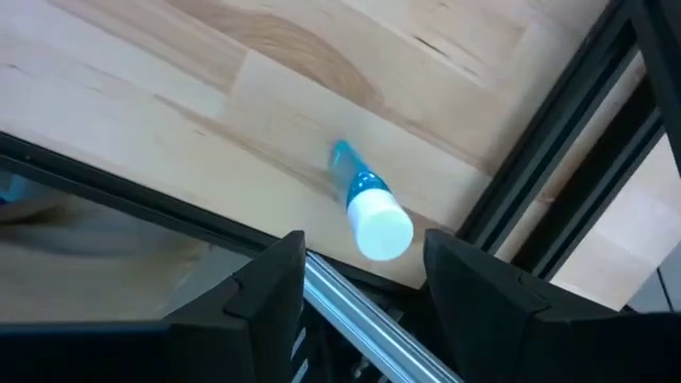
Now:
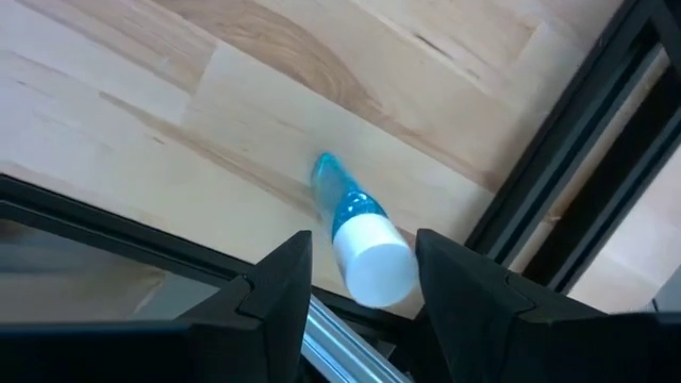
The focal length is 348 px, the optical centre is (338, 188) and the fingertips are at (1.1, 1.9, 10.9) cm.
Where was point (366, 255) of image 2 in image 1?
[372, 219]
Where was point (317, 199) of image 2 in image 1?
[334, 182]
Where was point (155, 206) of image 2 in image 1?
[199, 188]
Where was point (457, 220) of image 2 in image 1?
[457, 200]
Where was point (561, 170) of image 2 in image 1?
[549, 157]
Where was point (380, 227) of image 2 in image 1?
[385, 199]
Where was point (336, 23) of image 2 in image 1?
[346, 31]
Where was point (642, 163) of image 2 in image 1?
[627, 150]
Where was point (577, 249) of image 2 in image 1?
[567, 229]
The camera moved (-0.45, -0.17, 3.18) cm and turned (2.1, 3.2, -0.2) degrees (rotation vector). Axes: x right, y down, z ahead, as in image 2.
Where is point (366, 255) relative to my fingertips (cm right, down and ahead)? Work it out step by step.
Same point in image 1: (372, 219)
Lens distortion: small
With the camera's turn undone = (372, 219) rotated by (-2.1, -3.2, 0.2) degrees = (352, 232)
Disparity in y = 232 − 255 = -23 px
Pixels from centre = 232 − 188 = 44 px
Depth = (focal length × move down − pixels from centre × move ahead) / disparity = (348 × (-0.17) − 44 × 3.18) / (-23) = (-59.16 − 139.92) / (-23) = -199.08 / (-23) = 8.7 cm
Right of the camera = (x − centre x) × depth / focal length = (366 − 338) × 8.7 / 348 = 0.7 cm
Down from the camera = (y − centre y) × depth / focal length = (255 − 188) × 8.7 / 348 = 1.7 cm
From the fingertips = (right, down, depth) − fingertips = (0.7, 1.7, 8.7) − (1.1, 1.9, 10.9) = (-0.4, -0.2, -2.2) cm
Would closing now pinch that exact spot? yes
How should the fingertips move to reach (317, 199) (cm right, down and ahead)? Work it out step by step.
Same point in image 1: (334, 182)
Lens distortion: small
With the camera's turn undone = (334, 182) rotated by (-2.1, -3.2, 0.2) degrees = (315, 195)
Disparity in y = 195 − 199 = -4 px, too small to triangulate
Depth ≈ 17.1 cm
Right of the camera = (x − centre x) × depth / focal length = (317 − 338) × 17.1 / 348 = -1.0 cm
Down from the camera = (y − centre y) × depth / focal length = (199 − 188) × 17.1 / 348 = 0.5 cm
From the fingertips = (right, down, depth) − fingertips = (-1.0, 0.5, 17.1) − (1.1, 1.9, 10.9) = (-2.1, -1.4, 6.2) cm
Would closing now pinch that exact spot? no
